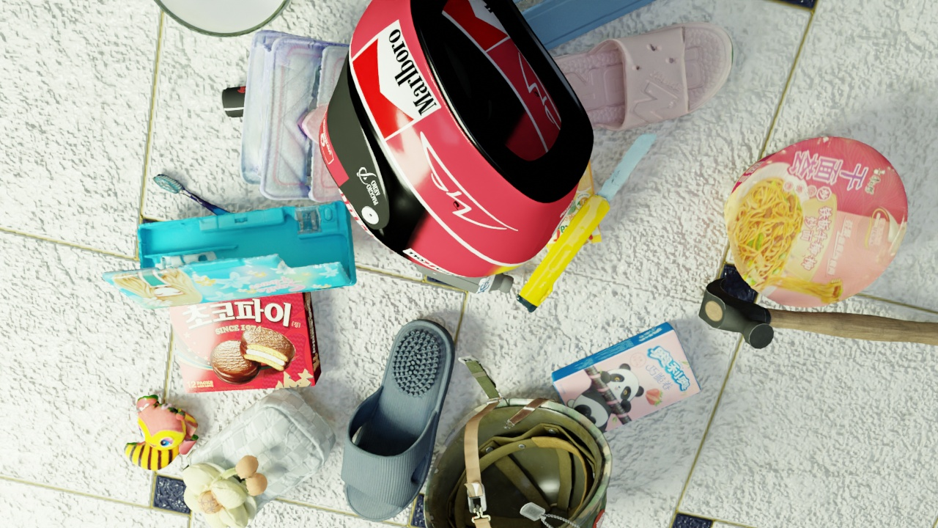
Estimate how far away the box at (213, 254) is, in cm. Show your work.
Endpoints: (103, 275), (353, 248)
Actual size ≈ 25.6 cm
Apparent size = √((353 − 103)² + (275 − 248)²) = 251 px
Focal length ≈ 670 px
Depth = focal length × actual size ÷ apparent size = 670 × 25.6 ÷ 251 = 68.3 cm
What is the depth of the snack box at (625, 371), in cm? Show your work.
Endpoints: (563, 403), (683, 350)
Actual size ≈ 15.5 cm
Apparent size = √((683 − 563)² + (403 − 350)²) = 131 px
Depth = focal length × actual size ÷ apparent size = 670 × 15.5 ÷ 131 = 79.3 cm
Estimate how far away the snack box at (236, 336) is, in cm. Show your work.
Endpoints: (175, 355), (316, 339)
Actual size ≈ 16.5 cm
Apparent size = √((316 − 175)² + (355 − 339)²) = 142 px
Depth = focal length × actual size ÷ apparent size = 670 × 16.5 ÷ 142 = 77.9 cm
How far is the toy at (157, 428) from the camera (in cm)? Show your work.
Endpoints: (155, 395), (155, 470)
Actual size ≈ 9.2 cm
Apparent size = 470 − 395 = 75 px
Depth = focal length × actual size ÷ apparent size = 670 × 9.2 ÷ 75 = 82.2 cm
